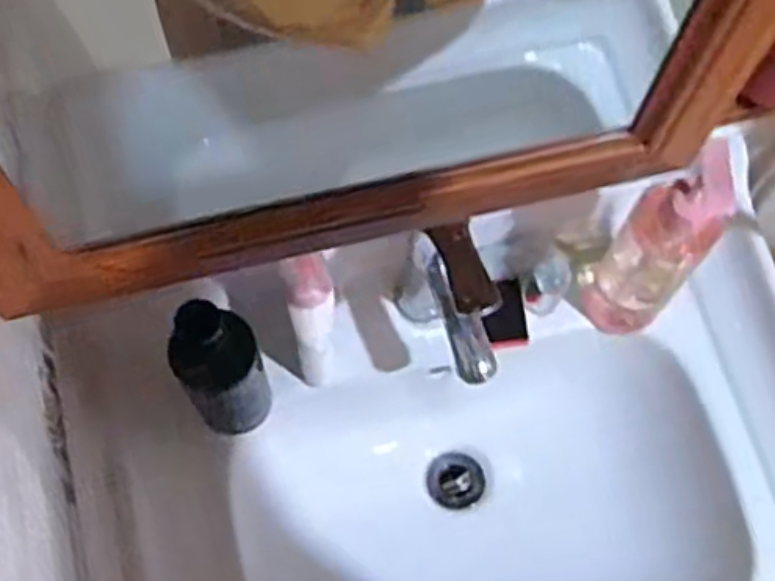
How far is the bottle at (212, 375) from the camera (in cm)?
72.8
